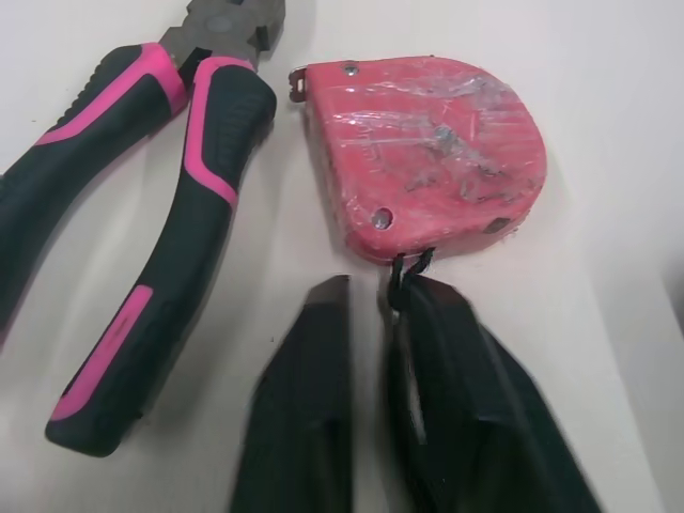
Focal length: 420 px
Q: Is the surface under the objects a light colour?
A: Yes, the surface is white or pale.
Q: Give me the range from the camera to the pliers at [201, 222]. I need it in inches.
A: 3.6
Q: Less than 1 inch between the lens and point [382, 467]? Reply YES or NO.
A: NO
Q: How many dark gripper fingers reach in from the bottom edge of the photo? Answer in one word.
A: Two
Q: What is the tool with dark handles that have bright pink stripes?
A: a pair of pliers
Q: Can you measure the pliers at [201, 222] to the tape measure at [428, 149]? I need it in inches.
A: 2.2
